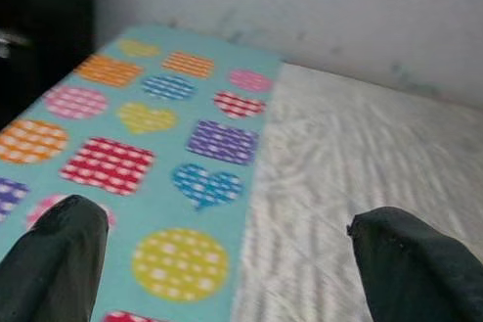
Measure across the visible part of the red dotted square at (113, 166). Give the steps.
Physical size: about 13.1 cm
Endpoints: (75, 155), (144, 176)
Apparent size = sqrt((144 - 75)^2 + (176 - 155)^2) = 72 px
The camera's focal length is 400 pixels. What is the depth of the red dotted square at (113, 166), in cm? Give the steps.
Distance = focal length * physical size / apparent size = 400 * 13.1 / 72 = 72.8 cm
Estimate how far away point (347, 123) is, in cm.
97.5
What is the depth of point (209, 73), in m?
1.050
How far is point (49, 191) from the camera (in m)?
0.626
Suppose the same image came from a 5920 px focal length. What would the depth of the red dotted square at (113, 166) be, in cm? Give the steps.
Distance = focal length * physical size / apparent size = 5920 * 13.1 / 72 = 1077.1 cm
